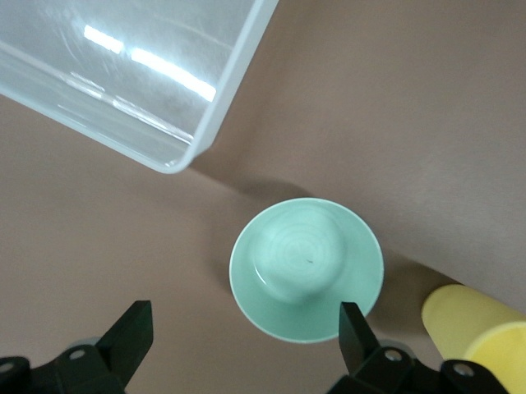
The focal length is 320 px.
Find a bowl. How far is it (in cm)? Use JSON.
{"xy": [306, 266], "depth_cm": 29.0}
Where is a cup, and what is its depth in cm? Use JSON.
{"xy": [481, 329], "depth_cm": 22.6}
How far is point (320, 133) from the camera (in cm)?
27.3
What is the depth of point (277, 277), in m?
0.292
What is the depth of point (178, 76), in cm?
26.5
